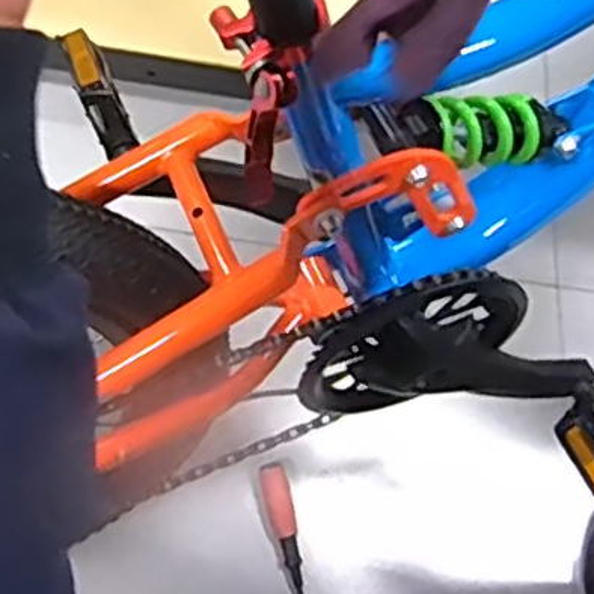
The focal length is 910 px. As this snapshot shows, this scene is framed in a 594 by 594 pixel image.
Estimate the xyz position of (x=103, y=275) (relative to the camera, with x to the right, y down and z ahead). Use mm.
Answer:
(-100, -11, 465)

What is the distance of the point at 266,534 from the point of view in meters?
0.880

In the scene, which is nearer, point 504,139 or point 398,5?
point 398,5

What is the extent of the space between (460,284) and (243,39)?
0.757 feet

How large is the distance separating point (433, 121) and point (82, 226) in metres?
0.207

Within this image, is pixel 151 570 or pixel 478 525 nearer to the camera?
pixel 151 570

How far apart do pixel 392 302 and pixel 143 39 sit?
53.7 cm

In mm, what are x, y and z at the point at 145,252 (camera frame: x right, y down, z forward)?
(-83, -24, 494)

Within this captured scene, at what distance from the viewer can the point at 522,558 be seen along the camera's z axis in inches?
39.21

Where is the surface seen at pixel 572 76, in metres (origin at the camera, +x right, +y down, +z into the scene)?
(0.314, -0.257, 1.083)

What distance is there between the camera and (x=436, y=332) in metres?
0.616

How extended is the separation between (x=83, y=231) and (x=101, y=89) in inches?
5.77

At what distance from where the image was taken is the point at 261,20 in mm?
392

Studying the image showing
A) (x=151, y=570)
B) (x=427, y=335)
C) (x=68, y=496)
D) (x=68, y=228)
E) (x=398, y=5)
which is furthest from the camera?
(x=151, y=570)

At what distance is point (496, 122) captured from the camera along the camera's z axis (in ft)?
1.760

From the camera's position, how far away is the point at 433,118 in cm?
51.8

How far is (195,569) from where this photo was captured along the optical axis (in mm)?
855

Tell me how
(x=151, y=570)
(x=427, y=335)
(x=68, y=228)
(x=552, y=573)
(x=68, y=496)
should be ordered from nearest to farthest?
(x=68, y=496)
(x=68, y=228)
(x=427, y=335)
(x=151, y=570)
(x=552, y=573)

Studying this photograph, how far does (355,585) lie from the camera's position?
887 millimetres

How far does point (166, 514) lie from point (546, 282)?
1.570 ft

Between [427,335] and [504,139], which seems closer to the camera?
[504,139]

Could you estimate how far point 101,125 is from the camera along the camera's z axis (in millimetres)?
573

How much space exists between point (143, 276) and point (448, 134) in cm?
18.7
